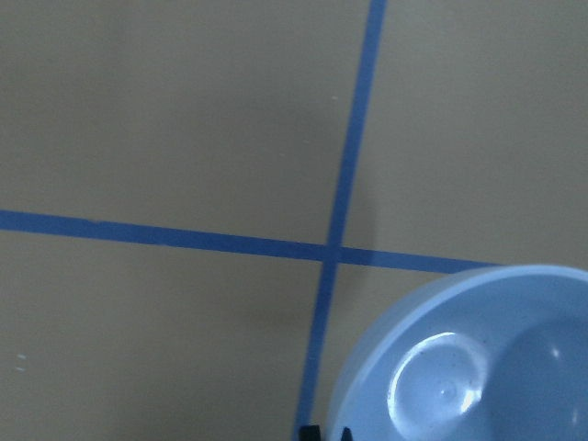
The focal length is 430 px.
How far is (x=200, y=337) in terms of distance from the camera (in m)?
0.242

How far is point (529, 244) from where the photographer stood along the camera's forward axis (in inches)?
11.26

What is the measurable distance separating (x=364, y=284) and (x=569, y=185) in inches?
6.25

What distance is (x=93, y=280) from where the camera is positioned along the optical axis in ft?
0.743

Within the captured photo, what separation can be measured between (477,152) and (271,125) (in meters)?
0.133

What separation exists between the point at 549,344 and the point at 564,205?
142 millimetres

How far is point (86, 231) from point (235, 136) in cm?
9.3

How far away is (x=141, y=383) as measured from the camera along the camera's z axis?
0.778 feet

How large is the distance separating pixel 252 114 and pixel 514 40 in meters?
0.173

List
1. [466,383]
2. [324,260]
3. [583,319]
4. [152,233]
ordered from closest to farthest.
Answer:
1. [583,319]
2. [466,383]
3. [152,233]
4. [324,260]

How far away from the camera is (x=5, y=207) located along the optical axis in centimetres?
21.4

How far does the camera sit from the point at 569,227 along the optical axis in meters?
0.292

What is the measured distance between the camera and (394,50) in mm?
251

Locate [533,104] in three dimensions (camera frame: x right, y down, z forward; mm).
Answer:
(155, -76, 275)

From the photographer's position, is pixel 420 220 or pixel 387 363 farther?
pixel 420 220

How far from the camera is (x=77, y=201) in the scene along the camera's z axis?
0.221m

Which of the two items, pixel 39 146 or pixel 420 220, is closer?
pixel 39 146

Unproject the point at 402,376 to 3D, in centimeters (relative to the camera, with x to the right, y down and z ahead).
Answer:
(5.0, 7.1, 19.6)

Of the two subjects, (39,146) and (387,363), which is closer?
(387,363)

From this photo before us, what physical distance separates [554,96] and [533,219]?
0.082 metres

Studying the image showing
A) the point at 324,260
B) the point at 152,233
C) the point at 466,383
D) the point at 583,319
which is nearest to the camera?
the point at 583,319

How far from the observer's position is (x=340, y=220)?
0.254 metres

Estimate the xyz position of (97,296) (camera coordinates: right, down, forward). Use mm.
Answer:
(-105, 40, 228)
